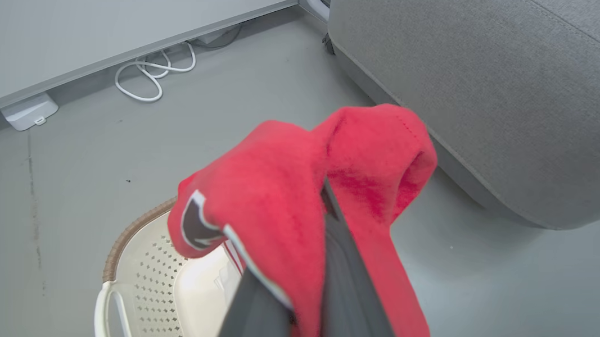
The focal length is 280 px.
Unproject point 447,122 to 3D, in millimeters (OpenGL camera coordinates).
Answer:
(226, 70, -403)

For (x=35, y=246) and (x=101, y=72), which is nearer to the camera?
(x=35, y=246)

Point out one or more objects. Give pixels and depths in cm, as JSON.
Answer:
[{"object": "perforated basket", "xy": [143, 280], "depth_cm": 35.3}]

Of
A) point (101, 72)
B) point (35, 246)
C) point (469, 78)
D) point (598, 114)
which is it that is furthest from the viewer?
point (101, 72)

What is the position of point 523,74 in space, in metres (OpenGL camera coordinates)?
(0.251, 0.106, -0.287)

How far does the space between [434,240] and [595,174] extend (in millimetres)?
251

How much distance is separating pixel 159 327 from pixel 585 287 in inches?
26.31

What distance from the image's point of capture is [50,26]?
49.7 cm

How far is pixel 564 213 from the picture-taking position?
31.9 cm

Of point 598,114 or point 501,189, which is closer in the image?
point 598,114

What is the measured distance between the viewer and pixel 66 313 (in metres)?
0.418

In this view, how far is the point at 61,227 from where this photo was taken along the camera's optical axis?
485mm

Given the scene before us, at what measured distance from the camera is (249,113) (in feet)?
2.053

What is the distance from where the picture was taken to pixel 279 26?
2.623 ft

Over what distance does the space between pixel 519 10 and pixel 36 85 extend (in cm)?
83.4

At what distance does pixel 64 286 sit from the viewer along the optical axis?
0.437m

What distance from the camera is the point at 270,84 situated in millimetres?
674

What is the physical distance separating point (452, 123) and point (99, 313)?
1.592ft
